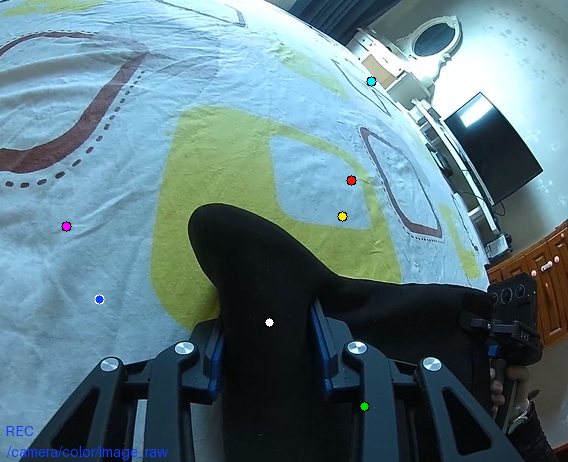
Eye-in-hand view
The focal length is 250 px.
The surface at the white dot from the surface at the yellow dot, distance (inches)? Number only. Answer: 6.3
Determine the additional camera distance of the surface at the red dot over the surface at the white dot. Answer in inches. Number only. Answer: 7.4
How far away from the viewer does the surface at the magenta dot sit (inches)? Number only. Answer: 3.6
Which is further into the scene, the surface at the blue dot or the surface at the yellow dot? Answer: surface at the yellow dot
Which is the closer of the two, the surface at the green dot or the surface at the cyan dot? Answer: surface at the green dot
